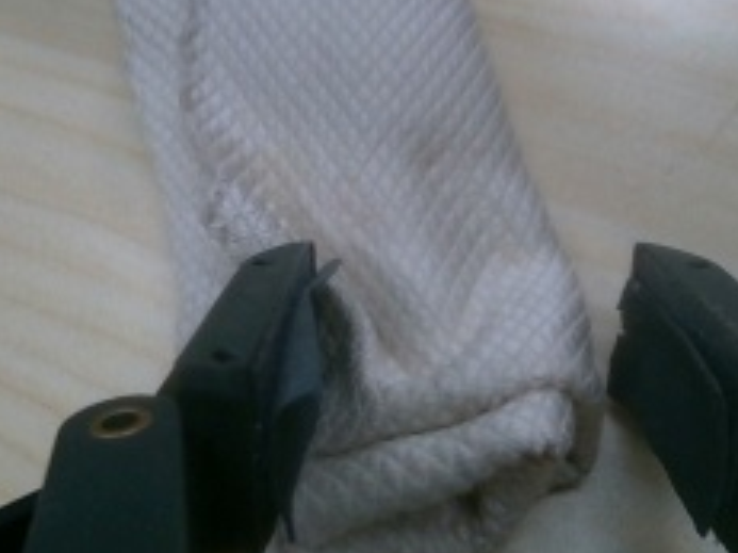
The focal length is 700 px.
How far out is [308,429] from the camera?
85 mm

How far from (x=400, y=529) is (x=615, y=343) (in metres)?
0.039

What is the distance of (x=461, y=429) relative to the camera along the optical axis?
8.4 centimetres

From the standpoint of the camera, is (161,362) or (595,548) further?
(161,362)

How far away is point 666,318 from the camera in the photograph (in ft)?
0.266

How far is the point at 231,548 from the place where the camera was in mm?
73

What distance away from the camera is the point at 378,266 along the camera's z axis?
0.097 m

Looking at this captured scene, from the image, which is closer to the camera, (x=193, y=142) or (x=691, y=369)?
(x=691, y=369)

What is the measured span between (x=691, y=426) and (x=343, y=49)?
86 millimetres

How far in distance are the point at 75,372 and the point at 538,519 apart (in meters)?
0.087

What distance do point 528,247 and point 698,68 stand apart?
70mm

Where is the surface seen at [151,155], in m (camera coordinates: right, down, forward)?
(-0.044, -0.025, 0.143)

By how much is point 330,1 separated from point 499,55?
3.8 cm

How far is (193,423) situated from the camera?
0.230 ft

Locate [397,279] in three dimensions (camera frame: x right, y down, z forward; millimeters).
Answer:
(4, 0, 95)

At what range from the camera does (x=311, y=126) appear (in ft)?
0.383

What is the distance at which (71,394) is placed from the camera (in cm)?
13.1

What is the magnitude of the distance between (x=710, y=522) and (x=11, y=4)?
191 millimetres

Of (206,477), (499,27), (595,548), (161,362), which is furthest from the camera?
(499,27)

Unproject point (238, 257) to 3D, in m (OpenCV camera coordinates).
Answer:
(-0.020, -0.003, 0.108)

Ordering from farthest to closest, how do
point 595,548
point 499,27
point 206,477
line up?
point 499,27 > point 595,548 > point 206,477

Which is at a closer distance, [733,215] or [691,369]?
[691,369]

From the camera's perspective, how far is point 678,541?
103 millimetres
